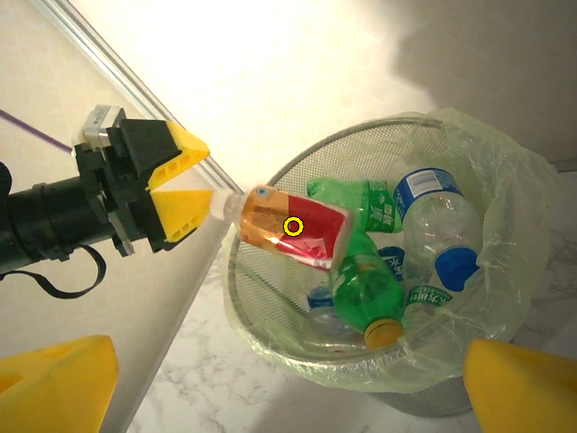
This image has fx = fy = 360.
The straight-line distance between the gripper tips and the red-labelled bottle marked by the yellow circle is 207 mm.
